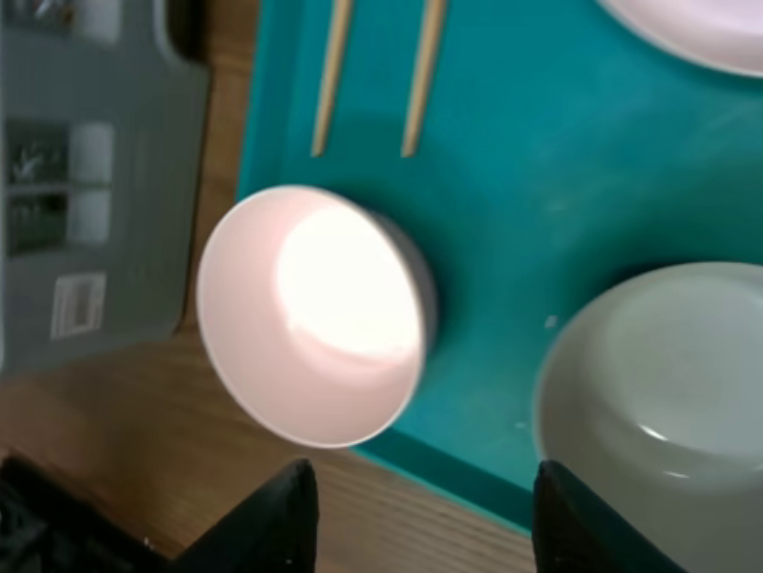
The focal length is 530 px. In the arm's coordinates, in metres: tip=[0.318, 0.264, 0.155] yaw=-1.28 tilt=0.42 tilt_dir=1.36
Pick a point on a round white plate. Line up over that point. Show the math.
Round white plate: at (757, 38)
Spot straight below the gripper: (552, 295)
Error right in the image ~ 0.065 m
Error up in the image ~ 0.099 m
Image right, in the arm's axes = (cos(yaw), sin(yaw)) = (cos(-1.28), sin(-1.28)) = (0.287, -0.958)
Image up, in the arm's axes = (-sin(yaw), cos(yaw)) = (0.958, 0.287)
Move = error right * image right + error up * image up = 0.065 * (0.287, -0.958) + 0.099 * (0.958, 0.287) = (0.113, -0.034) m
New position = tip + move = (0.318, 0.264) + (0.113, -0.034) = (0.431, 0.230) m
Length of the move = sqrt(0.113**2 + (-0.034)**2) = 0.118 m
Lined up already (within 0.02 m)? 0.118 >= 0.02, so no
